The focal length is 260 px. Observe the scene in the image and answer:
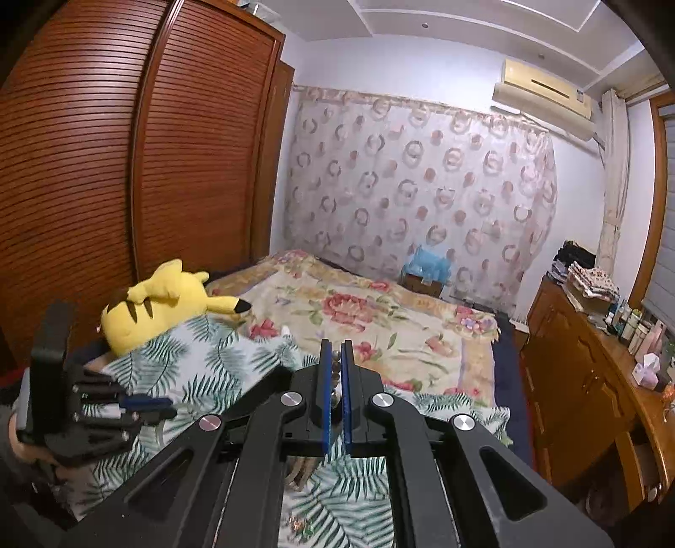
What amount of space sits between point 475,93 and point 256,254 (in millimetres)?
2070

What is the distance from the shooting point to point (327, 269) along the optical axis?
1556 millimetres

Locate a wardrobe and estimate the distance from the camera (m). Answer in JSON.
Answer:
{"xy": [127, 168], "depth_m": 0.656}

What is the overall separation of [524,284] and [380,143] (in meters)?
1.629

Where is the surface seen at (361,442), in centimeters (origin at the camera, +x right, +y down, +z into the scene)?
(0.7, 4.6, 6.5)

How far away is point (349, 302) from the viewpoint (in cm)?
129.3

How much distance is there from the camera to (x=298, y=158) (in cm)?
214.9

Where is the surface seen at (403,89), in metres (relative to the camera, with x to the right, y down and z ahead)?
(0.543, -1.584, 1.618)

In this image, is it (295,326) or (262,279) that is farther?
(262,279)

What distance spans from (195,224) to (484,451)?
1265mm

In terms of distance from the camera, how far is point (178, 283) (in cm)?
71.6

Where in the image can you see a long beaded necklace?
(336, 371)

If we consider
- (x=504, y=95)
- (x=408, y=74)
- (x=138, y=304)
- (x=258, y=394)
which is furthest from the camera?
(x=408, y=74)

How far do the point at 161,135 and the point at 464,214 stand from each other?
1.981 m

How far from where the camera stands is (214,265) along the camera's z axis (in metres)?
1.260

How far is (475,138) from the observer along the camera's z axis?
1.537 m

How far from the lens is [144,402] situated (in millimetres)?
183

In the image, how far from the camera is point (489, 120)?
143.2cm

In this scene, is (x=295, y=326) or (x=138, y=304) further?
(x=295, y=326)
